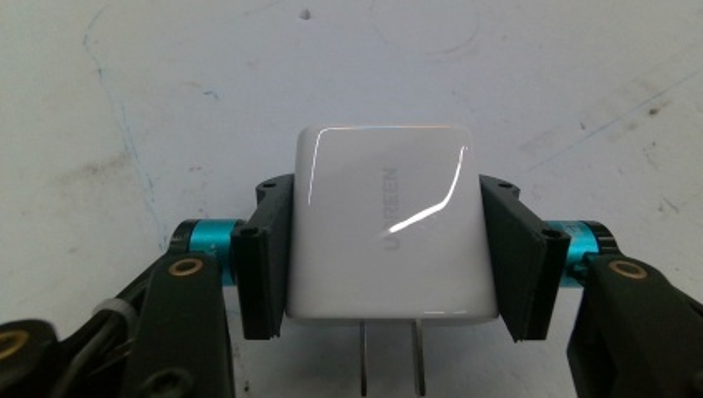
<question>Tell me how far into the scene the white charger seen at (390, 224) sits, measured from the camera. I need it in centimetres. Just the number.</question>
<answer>7.8</answer>
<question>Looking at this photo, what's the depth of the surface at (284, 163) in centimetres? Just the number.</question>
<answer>13.5</answer>
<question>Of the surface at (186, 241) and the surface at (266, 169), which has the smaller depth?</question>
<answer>surface at (186, 241)</answer>
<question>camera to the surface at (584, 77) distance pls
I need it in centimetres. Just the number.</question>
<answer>15.0</answer>
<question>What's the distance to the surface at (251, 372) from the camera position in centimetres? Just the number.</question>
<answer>10.6</answer>
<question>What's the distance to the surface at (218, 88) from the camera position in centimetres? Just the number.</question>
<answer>15.0</answer>
